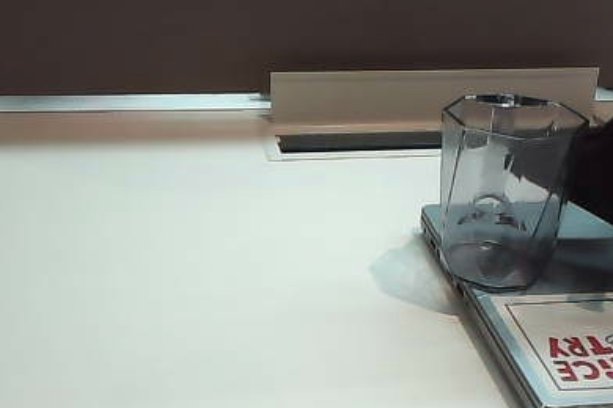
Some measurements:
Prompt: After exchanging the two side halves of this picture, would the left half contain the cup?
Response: Yes

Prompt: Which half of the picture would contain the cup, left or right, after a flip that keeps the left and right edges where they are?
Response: Right

